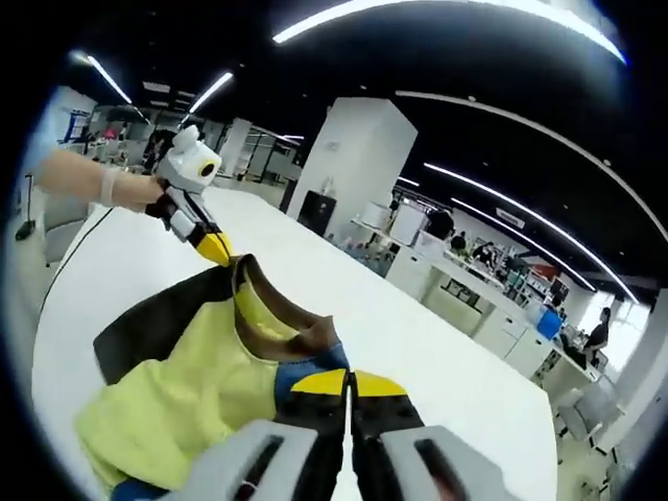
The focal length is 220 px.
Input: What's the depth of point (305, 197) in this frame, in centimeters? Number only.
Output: 262.5
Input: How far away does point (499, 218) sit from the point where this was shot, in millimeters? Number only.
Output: 4876
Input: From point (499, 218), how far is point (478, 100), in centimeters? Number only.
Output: 438.1
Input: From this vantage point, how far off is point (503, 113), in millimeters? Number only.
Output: 1425
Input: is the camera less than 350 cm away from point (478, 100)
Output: yes
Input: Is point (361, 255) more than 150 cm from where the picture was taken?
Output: yes
